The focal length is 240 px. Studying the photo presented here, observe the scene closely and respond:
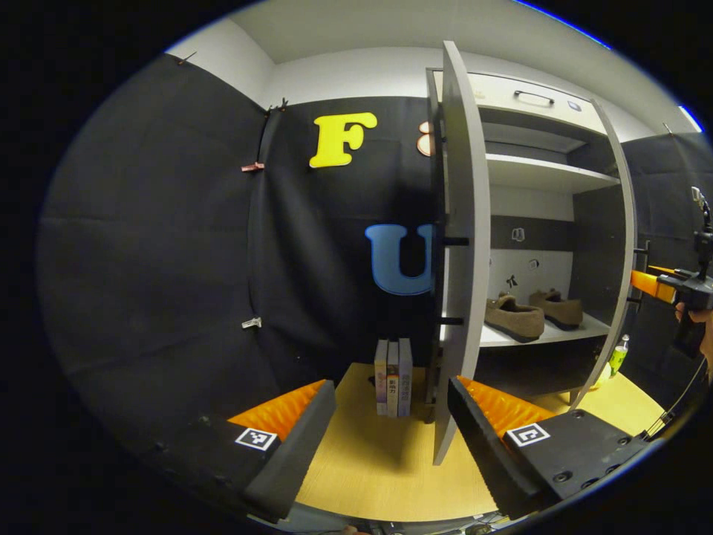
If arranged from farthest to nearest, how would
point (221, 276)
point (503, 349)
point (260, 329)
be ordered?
point (260, 329)
point (221, 276)
point (503, 349)

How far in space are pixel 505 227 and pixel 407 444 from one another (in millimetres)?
778

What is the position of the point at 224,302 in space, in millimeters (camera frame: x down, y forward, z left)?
(140, 762, 483)

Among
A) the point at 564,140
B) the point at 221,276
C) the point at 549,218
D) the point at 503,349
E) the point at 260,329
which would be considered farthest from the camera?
the point at 260,329

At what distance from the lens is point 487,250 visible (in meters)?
0.20

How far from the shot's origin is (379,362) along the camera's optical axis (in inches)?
23.86

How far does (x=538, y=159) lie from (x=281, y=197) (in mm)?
1009

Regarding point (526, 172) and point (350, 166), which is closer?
point (526, 172)

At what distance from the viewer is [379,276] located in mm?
989

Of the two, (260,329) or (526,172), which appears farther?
(260,329)

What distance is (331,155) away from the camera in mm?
925

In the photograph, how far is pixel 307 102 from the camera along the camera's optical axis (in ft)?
2.99

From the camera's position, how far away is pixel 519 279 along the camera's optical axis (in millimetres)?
646

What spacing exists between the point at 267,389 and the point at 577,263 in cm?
134.1

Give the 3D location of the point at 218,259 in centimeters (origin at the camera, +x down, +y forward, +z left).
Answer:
(-3.3, 75.3, 49.8)

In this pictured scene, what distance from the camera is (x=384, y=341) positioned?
766 millimetres

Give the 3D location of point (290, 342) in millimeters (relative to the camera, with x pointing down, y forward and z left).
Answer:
(375, 993, 303)

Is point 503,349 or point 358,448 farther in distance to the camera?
point 503,349

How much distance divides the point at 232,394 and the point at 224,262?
561mm

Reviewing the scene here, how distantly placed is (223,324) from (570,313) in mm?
1062

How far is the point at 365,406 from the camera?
0.62 meters

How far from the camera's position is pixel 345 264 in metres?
0.98

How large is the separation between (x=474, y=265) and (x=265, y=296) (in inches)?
35.08
